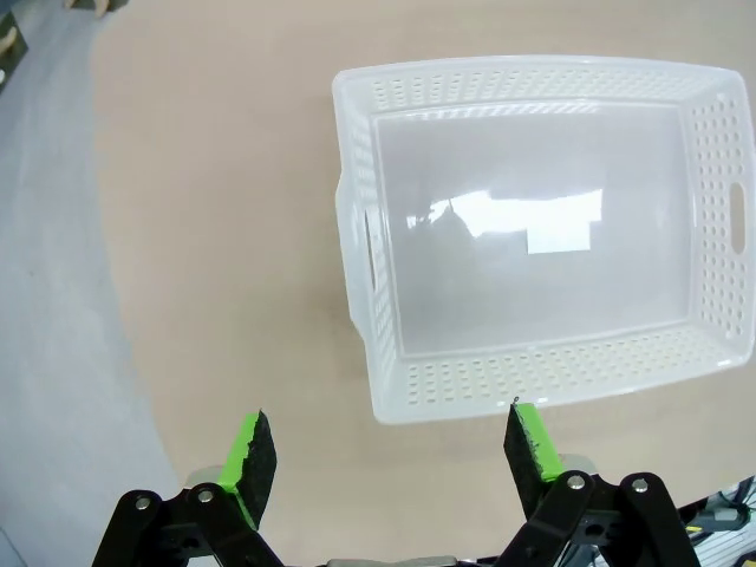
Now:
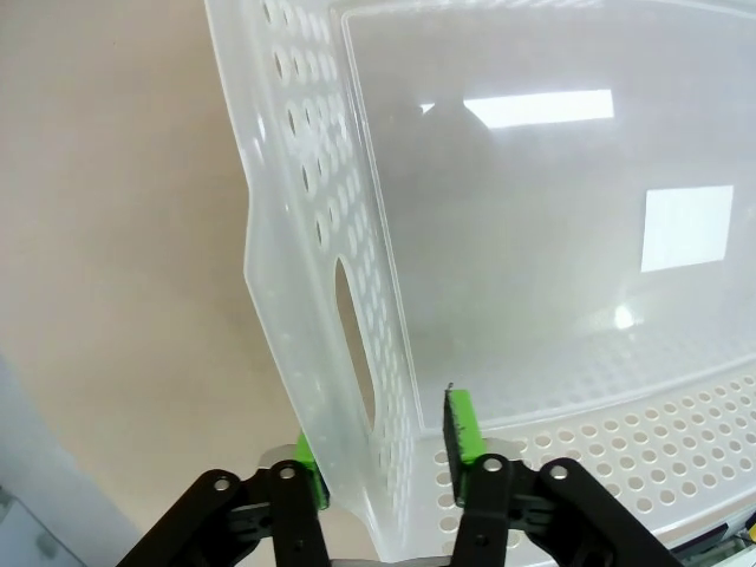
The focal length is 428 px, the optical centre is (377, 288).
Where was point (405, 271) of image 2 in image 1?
[396, 245]
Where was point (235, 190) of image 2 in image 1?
[316, 197]
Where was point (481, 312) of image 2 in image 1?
[436, 272]
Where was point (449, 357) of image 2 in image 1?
[418, 299]
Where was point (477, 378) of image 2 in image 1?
[435, 316]
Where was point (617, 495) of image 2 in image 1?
[521, 383]
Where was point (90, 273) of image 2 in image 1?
[218, 236]
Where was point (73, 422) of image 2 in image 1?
[161, 350]
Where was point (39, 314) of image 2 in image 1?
[168, 263]
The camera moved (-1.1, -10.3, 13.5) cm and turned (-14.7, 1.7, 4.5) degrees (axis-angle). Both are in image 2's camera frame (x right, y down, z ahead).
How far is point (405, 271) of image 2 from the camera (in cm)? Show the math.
Match in image 1: (396, 245)
Lens distortion: small
Without the rotation = (396, 245) rotated by (14.7, -1.7, -4.5) degrees = (376, 128)
Parallax in y = 128 − 271 = -143 px
Pixels from centre = 128 − 288 = -160 px
Depth = (focal length × move down − pixels from centre × move ahead) ÷ parallax = (428 × (-10.3) − (-160) × 13.5) ÷ (-143) = (-4408.4 − (-2160)) ÷ (-143) = -2248.4 ÷ (-143) = 15.7 cm
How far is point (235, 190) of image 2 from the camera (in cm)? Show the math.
Match in image 1: (316, 197)
Lens distortion: too large to triangulate
Estimated depth ≈ 14.6 cm
